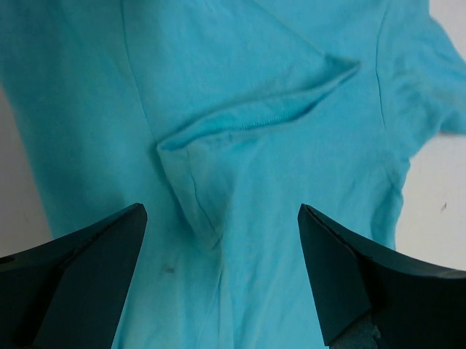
Prompt: In the camera view, which horizontal direction from the sleeve seen at <421, 70> is the gripper in?
Response: left

Prompt: Compared with the turquoise t-shirt seen at <222, 114>, is the sleeve seen at <421, 70> further right or left in the photo?
Response: right

